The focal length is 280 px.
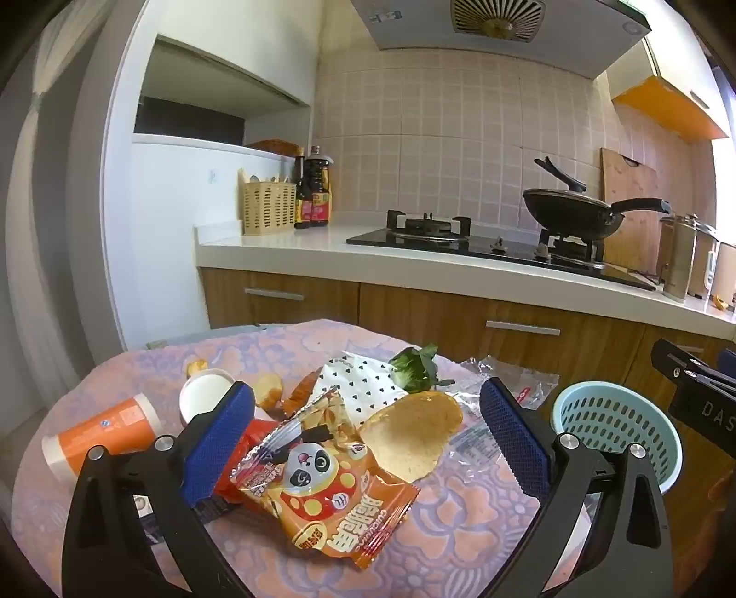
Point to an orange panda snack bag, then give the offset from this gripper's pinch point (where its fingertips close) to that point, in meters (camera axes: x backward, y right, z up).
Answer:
[331,492], offset (-0.009, -0.021, -0.077)

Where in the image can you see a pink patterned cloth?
(460, 520)

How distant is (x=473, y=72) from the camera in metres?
0.727

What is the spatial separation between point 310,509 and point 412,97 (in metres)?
1.141

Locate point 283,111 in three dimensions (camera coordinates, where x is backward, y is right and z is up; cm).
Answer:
(-93.7, -35.1, 80.4)

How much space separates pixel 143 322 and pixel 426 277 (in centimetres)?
55.1

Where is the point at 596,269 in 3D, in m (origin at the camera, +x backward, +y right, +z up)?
(-0.503, 0.541, 0.082)

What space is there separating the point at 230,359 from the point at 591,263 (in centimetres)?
78.3

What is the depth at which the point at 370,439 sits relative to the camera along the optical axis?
0.626 ft

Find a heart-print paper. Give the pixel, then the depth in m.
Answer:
(359, 382), 0.219 m

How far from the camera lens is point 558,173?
55.8 cm

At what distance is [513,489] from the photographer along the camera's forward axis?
0.171 meters

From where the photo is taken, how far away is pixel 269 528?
0.464 feet

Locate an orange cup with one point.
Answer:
(101, 437)

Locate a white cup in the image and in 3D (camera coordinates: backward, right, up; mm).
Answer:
[203, 391], at (-175, -121, -64)

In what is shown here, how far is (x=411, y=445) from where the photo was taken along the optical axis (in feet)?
0.663

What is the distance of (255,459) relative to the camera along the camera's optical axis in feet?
0.407

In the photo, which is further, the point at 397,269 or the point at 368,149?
the point at 368,149

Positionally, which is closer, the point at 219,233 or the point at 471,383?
the point at 471,383

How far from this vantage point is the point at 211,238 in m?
0.597

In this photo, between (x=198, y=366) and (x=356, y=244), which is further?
(x=356, y=244)

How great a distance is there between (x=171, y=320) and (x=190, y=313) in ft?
0.207
